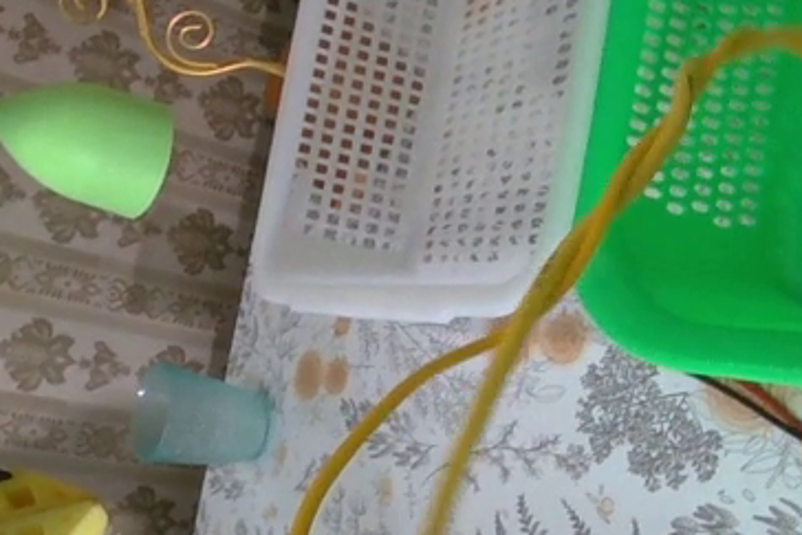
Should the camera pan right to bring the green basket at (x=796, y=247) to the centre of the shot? Yes
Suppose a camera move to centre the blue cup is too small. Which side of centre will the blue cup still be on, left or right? Left
